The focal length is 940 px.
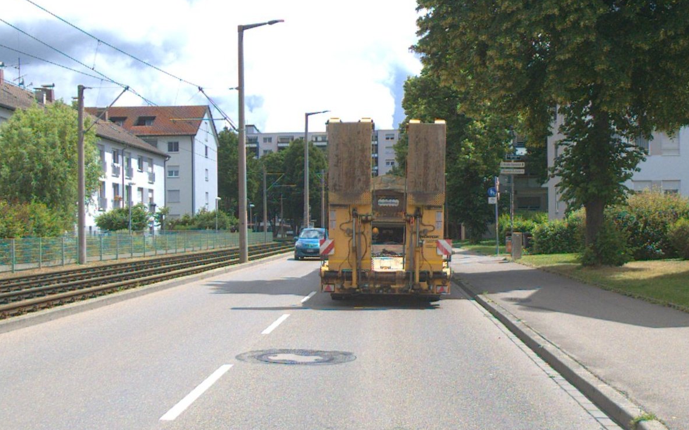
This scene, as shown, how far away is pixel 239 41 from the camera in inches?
1567

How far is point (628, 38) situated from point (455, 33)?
4.50m

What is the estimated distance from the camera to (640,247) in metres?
26.5

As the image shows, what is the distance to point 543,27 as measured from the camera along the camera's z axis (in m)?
23.7

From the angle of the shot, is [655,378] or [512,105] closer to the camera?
[655,378]

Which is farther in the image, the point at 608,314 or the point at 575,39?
the point at 575,39

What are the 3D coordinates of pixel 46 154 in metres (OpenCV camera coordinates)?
(-15.25, -2.94, 48.76)

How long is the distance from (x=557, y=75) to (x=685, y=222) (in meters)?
9.27

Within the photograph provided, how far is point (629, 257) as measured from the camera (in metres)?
31.7

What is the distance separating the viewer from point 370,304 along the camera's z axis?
18886mm

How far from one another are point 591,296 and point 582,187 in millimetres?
8651

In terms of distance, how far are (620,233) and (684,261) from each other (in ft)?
12.0

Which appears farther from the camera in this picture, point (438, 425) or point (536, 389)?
point (536, 389)

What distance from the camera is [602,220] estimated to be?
2698 centimetres

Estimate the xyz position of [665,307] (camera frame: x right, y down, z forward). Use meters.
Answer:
(5.42, 1.48, 15.73)

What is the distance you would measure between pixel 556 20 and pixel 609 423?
1760 centimetres

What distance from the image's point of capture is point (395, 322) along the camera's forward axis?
50.1 ft

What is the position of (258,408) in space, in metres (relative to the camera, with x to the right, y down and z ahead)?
(-0.72, 1.55, 7.92)

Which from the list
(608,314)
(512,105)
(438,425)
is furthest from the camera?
(512,105)

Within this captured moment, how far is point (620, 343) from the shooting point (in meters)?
11.4

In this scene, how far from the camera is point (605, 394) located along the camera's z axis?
8360mm

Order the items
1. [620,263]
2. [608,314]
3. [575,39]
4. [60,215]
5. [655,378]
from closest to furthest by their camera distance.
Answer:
[655,378] < [608,314] < [575,39] < [620,263] < [60,215]

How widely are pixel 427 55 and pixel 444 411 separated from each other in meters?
19.0
